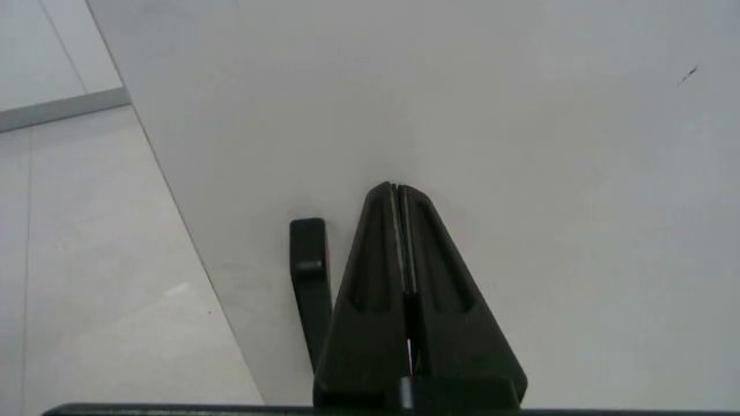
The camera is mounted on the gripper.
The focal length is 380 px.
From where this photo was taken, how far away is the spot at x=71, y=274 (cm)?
Somewhere near 106.0 cm.
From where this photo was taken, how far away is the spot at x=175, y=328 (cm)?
Somewhere near 89.6 cm.
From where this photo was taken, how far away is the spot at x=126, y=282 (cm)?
Somewhere near 102.4 cm.
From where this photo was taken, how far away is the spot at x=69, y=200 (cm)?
Somewhere near 135.0 cm.
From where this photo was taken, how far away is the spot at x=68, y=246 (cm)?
Somewhere near 115.8 cm.
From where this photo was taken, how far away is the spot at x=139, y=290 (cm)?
Somewhere near 99.9 cm.
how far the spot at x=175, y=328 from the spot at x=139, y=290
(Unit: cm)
It comes to 19.6 cm.
